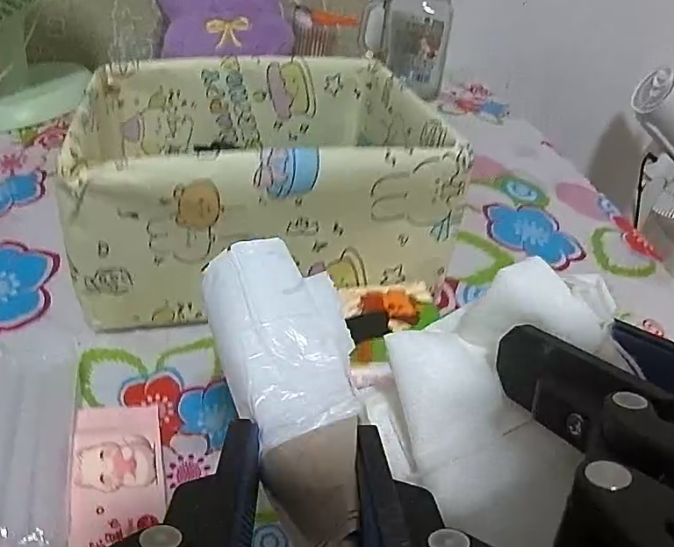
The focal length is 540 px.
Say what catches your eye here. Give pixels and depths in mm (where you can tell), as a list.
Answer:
- clear plastic sheet [25, 440]
- plastic-wrapped tissue pack [283, 352]: 127 mm
- fabric box [266, 202]: 235 mm
- pink card [117, 466]: 198 mm
- glass jar [419, 31]

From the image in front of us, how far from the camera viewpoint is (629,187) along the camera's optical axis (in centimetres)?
93.4

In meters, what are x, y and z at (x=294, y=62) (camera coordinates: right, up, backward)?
(-0.027, 0.145, -0.350)

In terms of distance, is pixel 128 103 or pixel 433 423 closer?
pixel 433 423

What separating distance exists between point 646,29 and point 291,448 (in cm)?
92.4

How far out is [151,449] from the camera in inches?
8.18

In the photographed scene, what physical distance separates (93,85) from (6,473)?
222 millimetres

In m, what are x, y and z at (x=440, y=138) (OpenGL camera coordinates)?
(0.056, 0.072, -0.281)

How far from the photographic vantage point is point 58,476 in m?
0.20

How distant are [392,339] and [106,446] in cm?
14.0

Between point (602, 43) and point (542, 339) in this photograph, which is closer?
point (542, 339)

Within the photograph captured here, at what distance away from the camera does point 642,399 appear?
85 mm

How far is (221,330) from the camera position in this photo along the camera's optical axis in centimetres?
13.7

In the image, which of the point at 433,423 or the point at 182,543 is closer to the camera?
the point at 182,543

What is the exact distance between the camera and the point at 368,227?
0.868ft

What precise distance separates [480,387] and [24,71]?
57.2cm

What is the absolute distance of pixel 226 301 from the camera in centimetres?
13.8

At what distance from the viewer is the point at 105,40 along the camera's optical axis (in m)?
0.59
